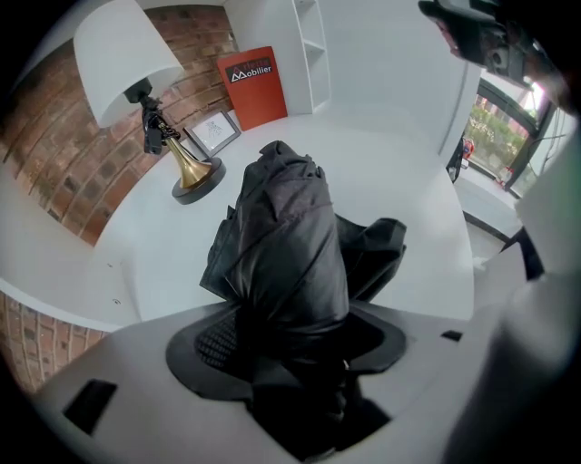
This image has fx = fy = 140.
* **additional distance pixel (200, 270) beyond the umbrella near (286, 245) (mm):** 78
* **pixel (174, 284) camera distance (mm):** 153
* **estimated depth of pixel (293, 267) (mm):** 79
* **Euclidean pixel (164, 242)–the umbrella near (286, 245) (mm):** 255
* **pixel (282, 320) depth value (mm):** 80
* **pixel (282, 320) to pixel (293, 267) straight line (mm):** 37
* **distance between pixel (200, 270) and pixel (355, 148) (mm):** 349
